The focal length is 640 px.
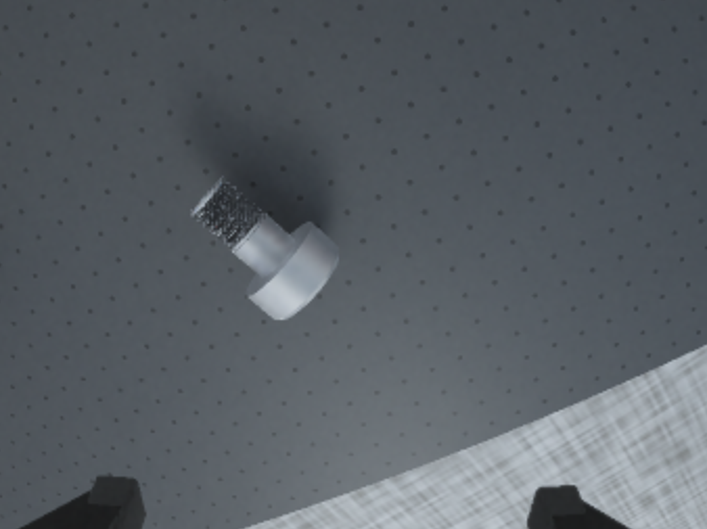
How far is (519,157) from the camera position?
0.200 meters

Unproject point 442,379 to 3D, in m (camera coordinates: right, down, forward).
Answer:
(0.033, 0.042, 0.233)

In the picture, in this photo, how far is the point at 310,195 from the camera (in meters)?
0.206

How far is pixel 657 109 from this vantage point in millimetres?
191

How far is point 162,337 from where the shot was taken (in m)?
0.227

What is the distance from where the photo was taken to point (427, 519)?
0.861ft

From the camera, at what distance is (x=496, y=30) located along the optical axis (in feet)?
0.603

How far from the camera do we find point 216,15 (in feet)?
0.599

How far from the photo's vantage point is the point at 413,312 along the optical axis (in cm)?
22.2

